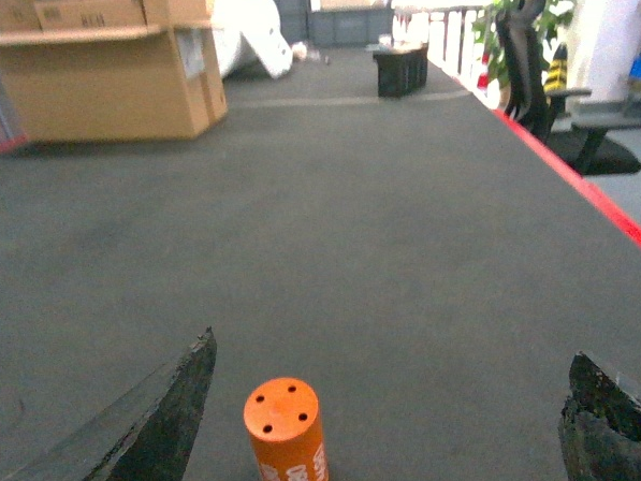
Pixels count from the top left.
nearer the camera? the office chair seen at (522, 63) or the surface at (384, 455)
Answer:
The surface at (384, 455) is closer to the camera.
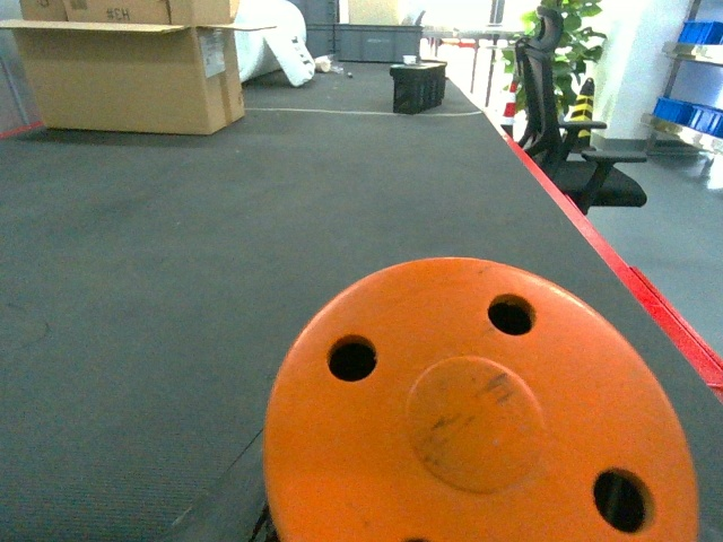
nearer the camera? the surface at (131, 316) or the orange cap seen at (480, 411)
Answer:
The orange cap seen at (480, 411) is closer to the camera.
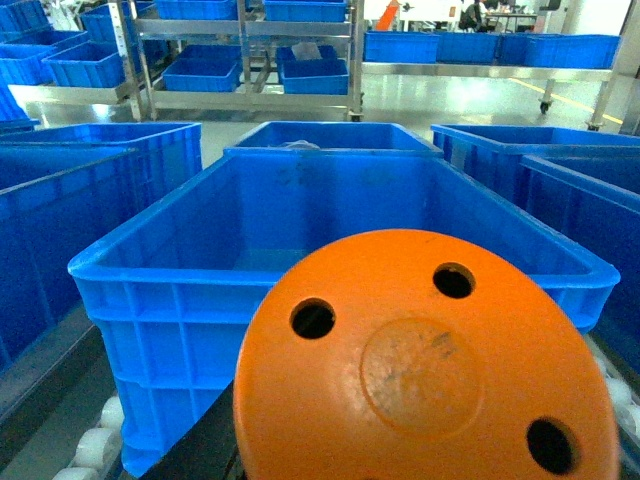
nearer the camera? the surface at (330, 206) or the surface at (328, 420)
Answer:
The surface at (328, 420) is closer to the camera.
